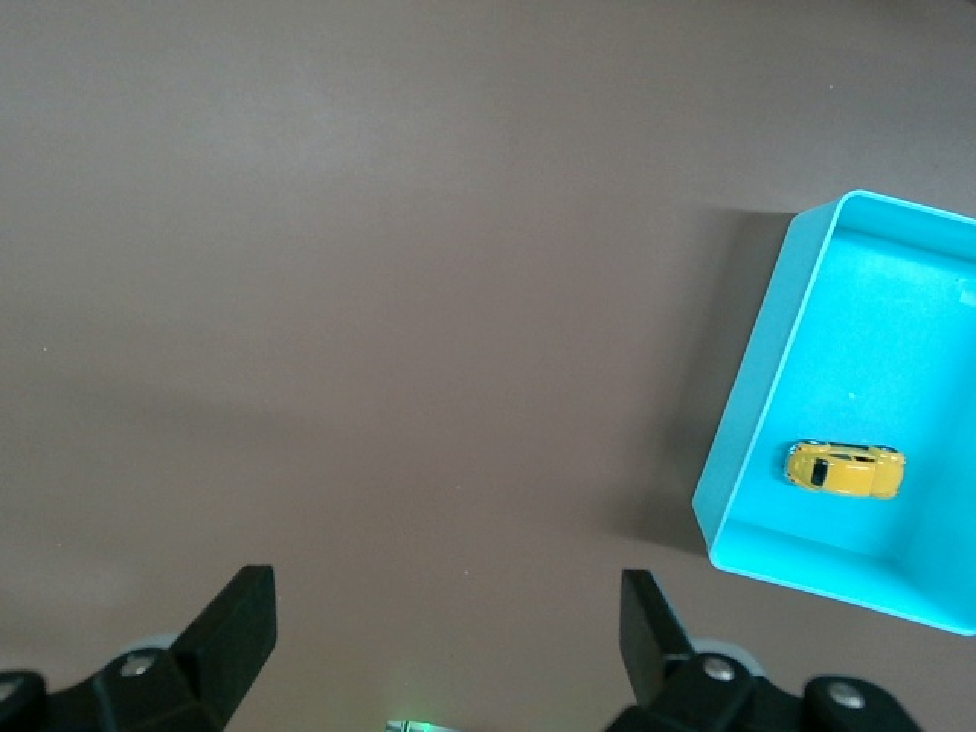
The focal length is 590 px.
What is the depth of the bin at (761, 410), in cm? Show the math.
Actual size ≈ 31.8 cm
Edge pixels: (825, 597), (930, 208)
Size in pixels = √((930 − 825)² + (597 − 208)²) = 403 px
Distance = focal length × actual size ÷ size in pixels = 590 × 31.8 ÷ 403 = 46.6 cm
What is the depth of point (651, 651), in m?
0.117
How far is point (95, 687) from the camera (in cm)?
10.2
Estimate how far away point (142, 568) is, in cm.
65.3
